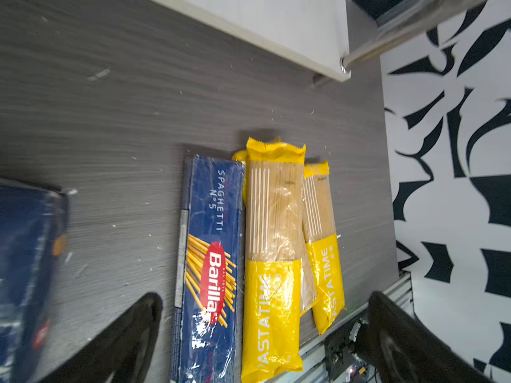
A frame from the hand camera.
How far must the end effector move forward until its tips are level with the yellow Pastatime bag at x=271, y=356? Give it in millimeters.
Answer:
94 millimetres
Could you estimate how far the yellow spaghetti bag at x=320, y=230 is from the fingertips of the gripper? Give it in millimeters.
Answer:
314 millimetres
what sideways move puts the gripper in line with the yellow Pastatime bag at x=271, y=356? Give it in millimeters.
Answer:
Right 16 millimetres
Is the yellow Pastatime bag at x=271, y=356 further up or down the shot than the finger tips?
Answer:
Down
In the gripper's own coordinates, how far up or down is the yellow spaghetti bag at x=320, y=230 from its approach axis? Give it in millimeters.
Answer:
Down 157 millimetres
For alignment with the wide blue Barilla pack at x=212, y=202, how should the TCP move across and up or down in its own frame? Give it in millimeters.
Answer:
Left 55 millimetres; down 41 millimetres
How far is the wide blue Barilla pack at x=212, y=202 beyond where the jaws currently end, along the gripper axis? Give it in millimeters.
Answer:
149 millimetres
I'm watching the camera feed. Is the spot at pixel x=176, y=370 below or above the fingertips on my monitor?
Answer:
Below
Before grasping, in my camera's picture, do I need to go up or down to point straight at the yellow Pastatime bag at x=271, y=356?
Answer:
Down
